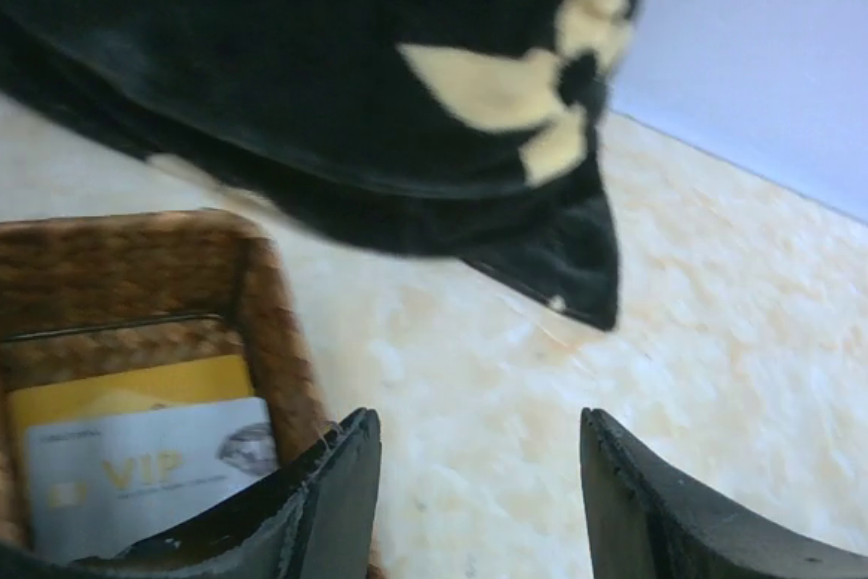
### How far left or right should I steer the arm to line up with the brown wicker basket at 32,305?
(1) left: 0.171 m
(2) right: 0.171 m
1

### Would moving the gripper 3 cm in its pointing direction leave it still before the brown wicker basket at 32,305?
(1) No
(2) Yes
2

